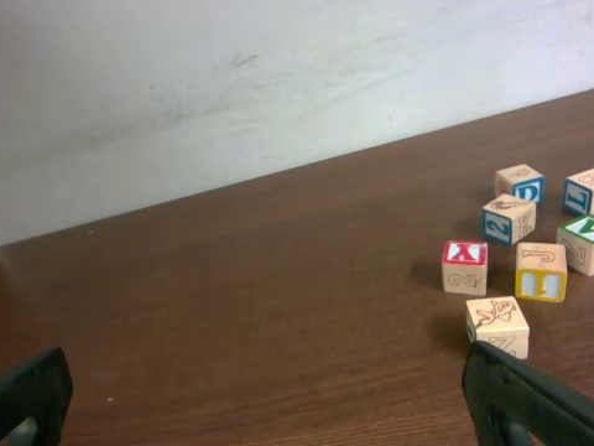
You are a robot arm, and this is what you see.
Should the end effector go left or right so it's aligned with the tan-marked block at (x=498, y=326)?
Right.

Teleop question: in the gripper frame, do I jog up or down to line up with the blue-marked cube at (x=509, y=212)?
Down.

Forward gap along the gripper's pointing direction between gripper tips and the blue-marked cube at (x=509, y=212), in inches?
9.6in.

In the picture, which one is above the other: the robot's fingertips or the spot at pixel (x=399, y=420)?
The robot's fingertips.

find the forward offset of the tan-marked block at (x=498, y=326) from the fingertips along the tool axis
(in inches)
5.1in.

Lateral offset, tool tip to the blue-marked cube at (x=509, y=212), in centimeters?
Right: 20.6cm.

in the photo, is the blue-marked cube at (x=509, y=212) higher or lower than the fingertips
Higher.

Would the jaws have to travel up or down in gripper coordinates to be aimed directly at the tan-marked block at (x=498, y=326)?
Down.

